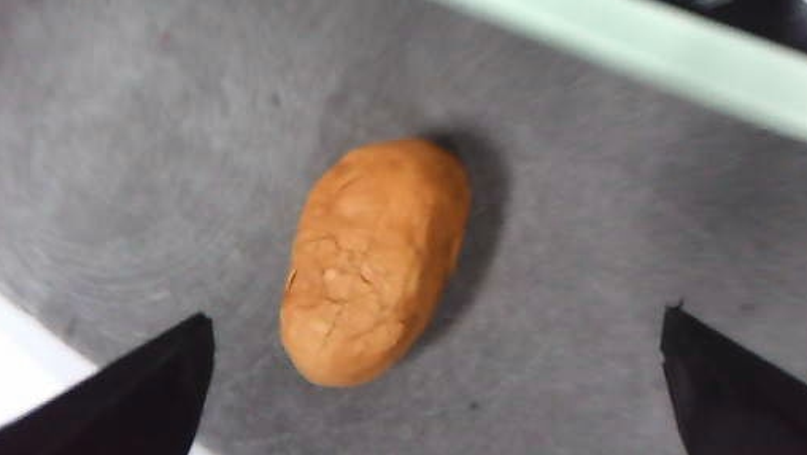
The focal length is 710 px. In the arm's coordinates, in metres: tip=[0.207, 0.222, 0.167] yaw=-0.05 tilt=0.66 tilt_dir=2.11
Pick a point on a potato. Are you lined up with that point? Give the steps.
Potato: pixel (383, 220)
Spot straight below the gripper: (597, 311)
Gap right in the image: about -0.060 m
Gap up in the image: about 0.029 m
Image right, in the arm's axes = (cos(yaw), sin(yaw)) = (cos(-0.05), sin(-0.05)) = (0.999, -0.050)
Image up, in the arm's axes = (-sin(yaw), cos(yaw)) = (0.050, 0.999)
Move = gap right * image right + gap up * image up = -0.060 * (0.999, -0.050) + 0.029 * (0.050, 0.999) = (-0.058, 0.032) m
Goal = tip + move = (0.207, 0.222) + (-0.058, 0.032) = (0.149, 0.254) m
Distance to move = sqrt((-0.058)^2 + 0.032^2) = 0.066 m
Lined up (within 0.02 m)? 0.066 >= 0.02, so no
